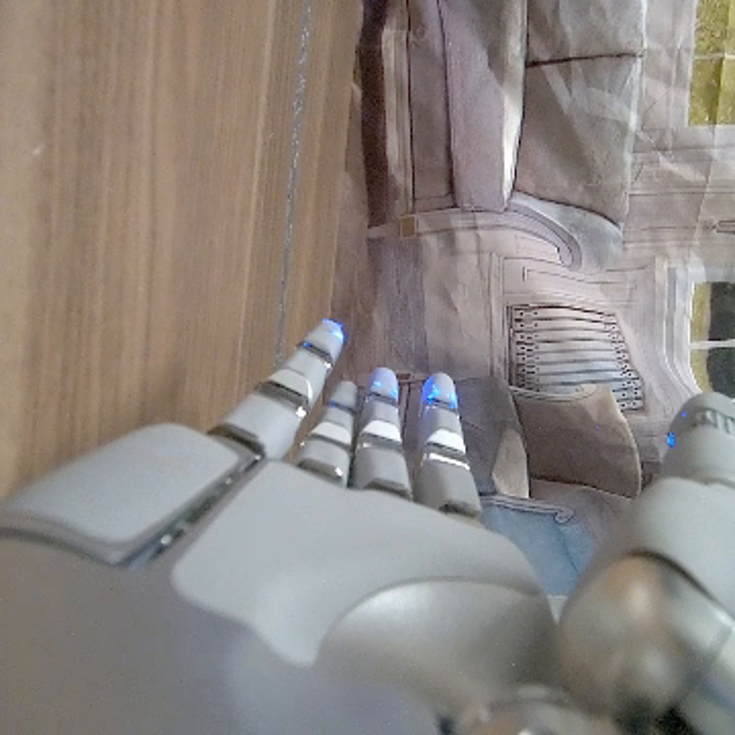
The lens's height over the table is 10cm.
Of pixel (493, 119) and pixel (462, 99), pixel (493, 119) is higher.
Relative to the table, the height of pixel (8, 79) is 0cm.
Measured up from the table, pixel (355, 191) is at 2cm.
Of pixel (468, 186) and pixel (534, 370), pixel (534, 370) is higher.
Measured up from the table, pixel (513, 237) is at 23cm.
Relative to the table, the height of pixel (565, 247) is 31cm.
